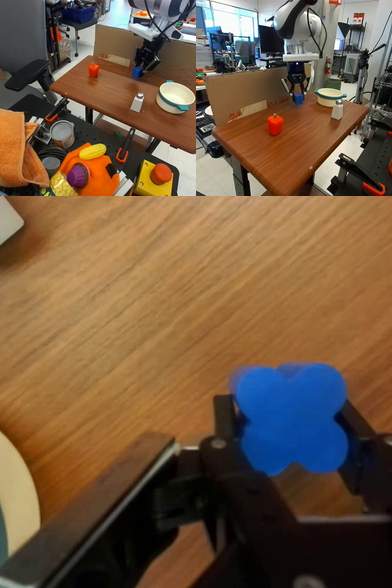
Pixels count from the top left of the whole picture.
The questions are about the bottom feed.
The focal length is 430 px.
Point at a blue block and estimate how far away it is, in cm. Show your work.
Location: (292, 421)
Edges: (288, 363), (296, 462)
Span in the image = √((296 - 288)² + (462 - 363)²) = 99 px
Real span ≈ 3.6 cm
Depth = focal length · real span / span in the image = 430 · 3.6 / 99 = 15.6 cm
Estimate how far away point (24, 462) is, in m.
0.213
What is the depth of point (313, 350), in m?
0.207
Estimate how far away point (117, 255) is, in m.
0.211
